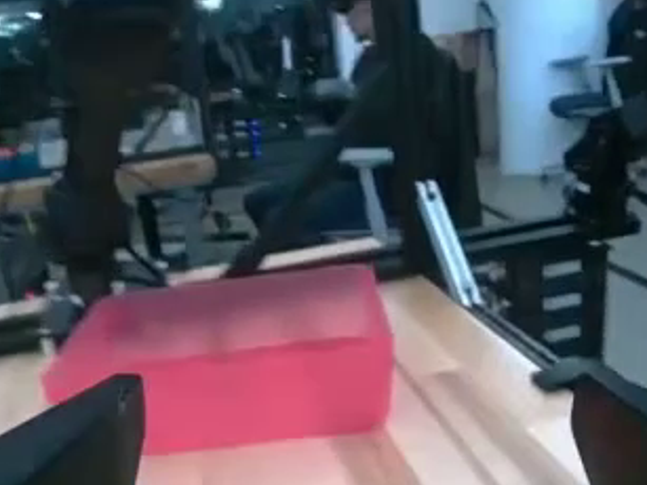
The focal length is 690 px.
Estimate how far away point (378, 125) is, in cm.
72.5
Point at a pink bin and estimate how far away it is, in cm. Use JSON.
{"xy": [253, 321], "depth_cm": 63.0}
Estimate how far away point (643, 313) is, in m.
2.558
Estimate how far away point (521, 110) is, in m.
4.028
